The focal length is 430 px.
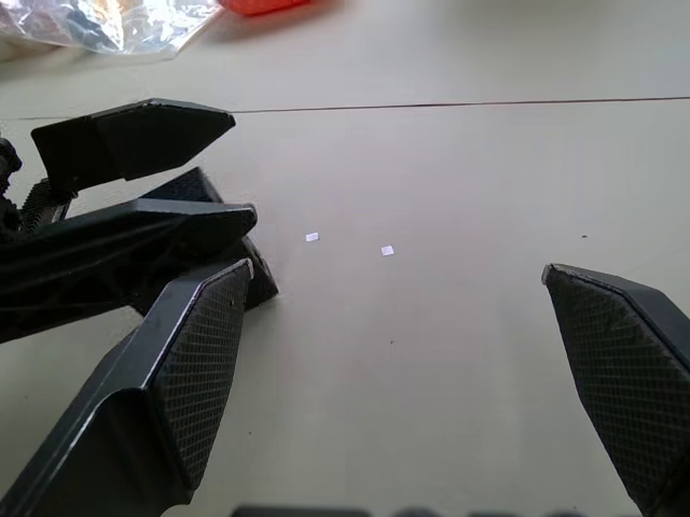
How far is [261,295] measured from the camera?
0.548ft

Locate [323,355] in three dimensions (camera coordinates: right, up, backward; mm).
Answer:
(-5, -34, -148)

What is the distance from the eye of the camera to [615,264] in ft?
0.464

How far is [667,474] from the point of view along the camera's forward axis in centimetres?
6.2

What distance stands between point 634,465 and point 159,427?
0.074 metres

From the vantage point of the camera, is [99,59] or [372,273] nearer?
[372,273]

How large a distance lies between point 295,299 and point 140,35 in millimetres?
373

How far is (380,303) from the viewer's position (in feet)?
0.516

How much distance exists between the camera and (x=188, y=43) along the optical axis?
402mm

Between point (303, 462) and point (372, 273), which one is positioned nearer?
point (303, 462)

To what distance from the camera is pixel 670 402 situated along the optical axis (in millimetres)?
61

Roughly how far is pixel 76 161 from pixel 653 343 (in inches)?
7.01

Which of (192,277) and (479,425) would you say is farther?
(479,425)

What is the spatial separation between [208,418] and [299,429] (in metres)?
0.063

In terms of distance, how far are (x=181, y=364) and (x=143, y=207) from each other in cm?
6.2

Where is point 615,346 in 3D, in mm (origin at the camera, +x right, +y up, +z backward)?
(48, -15, -73)

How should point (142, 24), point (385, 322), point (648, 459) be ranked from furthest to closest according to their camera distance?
1. point (142, 24)
2. point (385, 322)
3. point (648, 459)

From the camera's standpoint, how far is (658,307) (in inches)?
2.75

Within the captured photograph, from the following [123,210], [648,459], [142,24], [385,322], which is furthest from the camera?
[142,24]

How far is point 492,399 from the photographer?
119 millimetres

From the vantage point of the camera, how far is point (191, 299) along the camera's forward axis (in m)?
0.073

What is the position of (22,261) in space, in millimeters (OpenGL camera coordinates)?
(-80, -1, -106)

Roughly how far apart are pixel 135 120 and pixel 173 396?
0.127 meters
